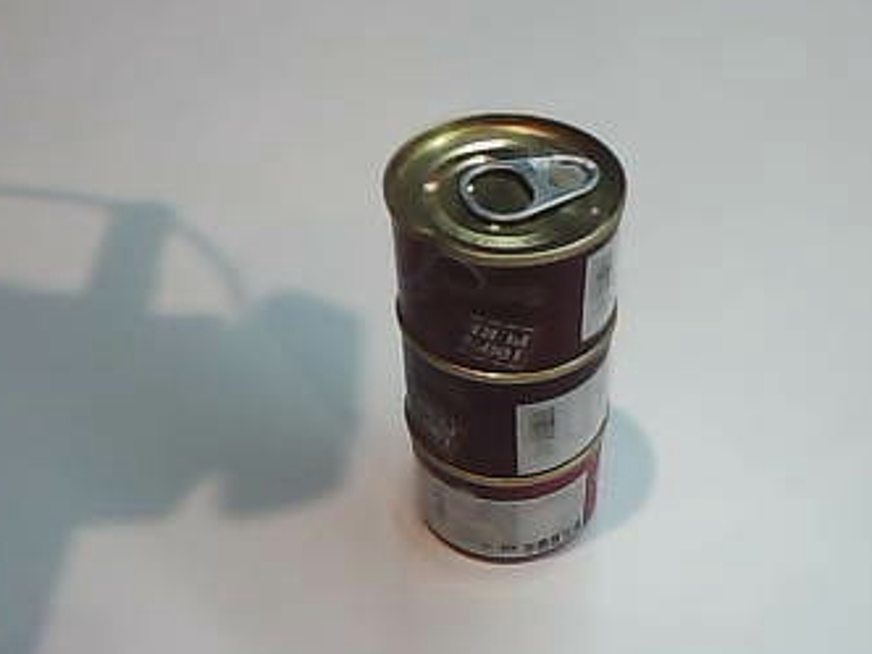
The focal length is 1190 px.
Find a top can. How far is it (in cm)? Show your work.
Location: (500, 190)
Endpoints: (384, 190), (623, 190)
Span in the image = 623 − 384 = 239 px
Physical span ≈ 5.3 cm
Distance from the camera = focal length × physical span ÷ span in the image = 1190 × 5.3 ÷ 239 = 26.4 cm
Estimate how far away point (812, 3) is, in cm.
54.6
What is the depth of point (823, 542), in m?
0.339
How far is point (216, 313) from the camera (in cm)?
38.6
